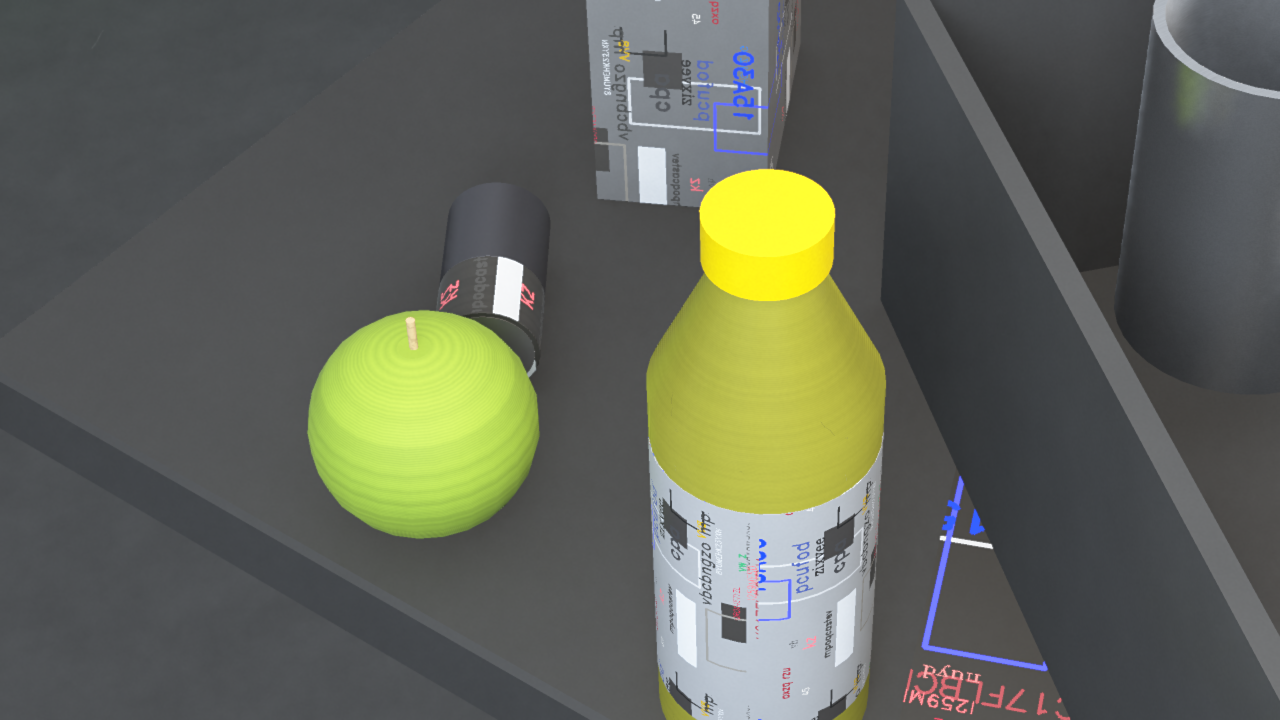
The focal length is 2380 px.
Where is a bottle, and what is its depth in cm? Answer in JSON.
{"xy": [765, 468], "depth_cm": 54.5}
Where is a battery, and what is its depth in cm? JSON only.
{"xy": [498, 265], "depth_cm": 72.5}
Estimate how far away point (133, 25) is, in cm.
225.5
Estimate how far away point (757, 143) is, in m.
0.77
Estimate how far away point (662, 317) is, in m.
0.75
